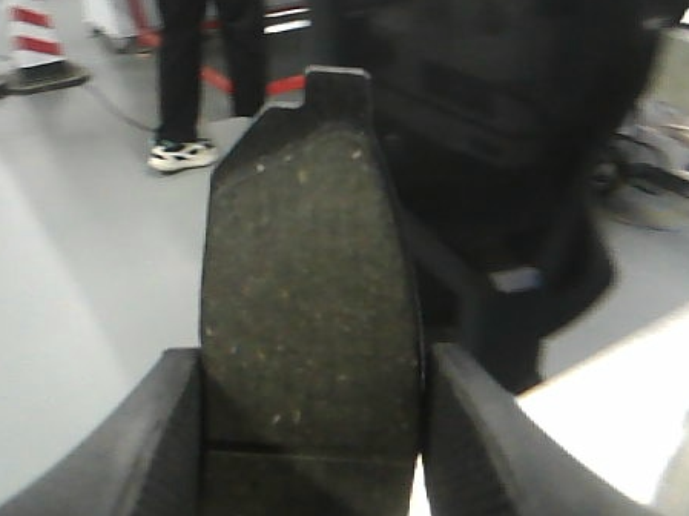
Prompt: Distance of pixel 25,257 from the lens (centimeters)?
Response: 216.9 cm

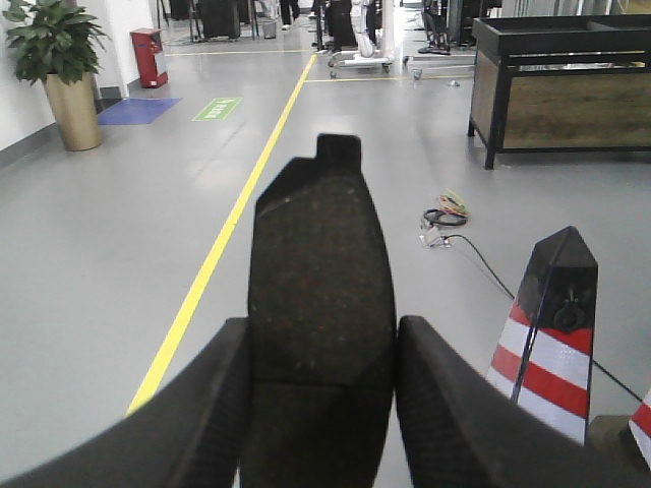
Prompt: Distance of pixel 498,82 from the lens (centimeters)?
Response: 265.1 cm

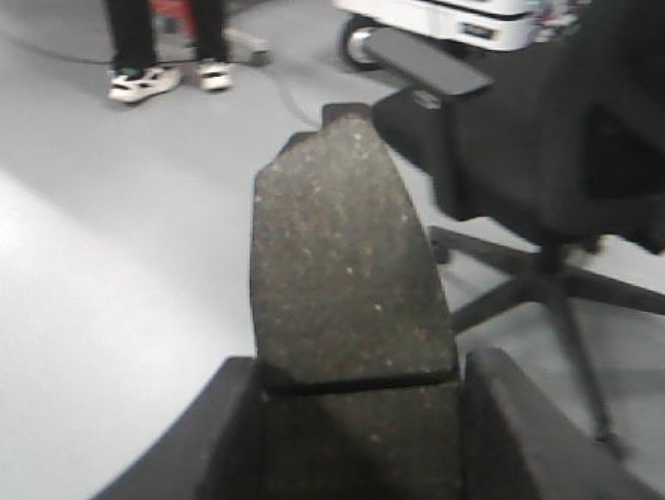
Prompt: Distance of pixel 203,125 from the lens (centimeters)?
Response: 225.1 cm

